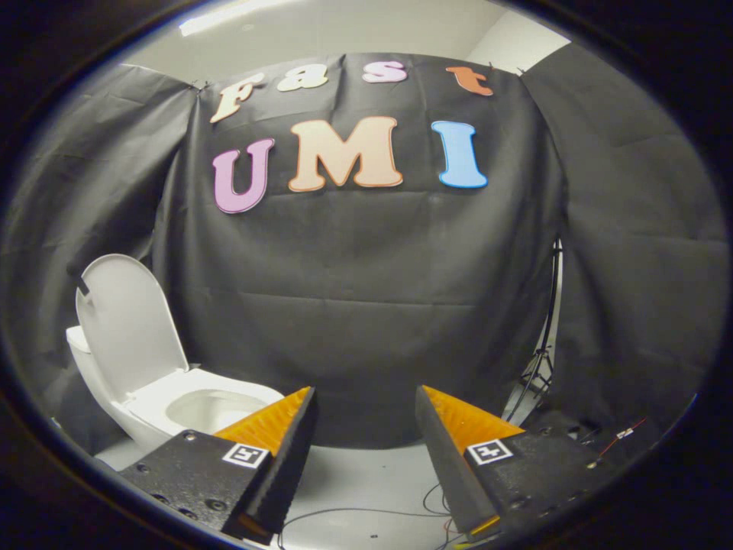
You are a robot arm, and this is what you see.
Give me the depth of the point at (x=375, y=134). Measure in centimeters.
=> Somewhere near 70.8 centimeters.
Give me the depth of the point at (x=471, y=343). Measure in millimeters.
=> It's about 697 millimeters away.
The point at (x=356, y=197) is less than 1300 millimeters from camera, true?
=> Yes
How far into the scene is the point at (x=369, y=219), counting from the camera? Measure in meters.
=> The depth is 0.705 meters.
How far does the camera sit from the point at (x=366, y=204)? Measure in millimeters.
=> Roughly 706 millimeters from the viewpoint.
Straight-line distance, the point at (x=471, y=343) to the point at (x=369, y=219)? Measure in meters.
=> Around 0.539 meters.
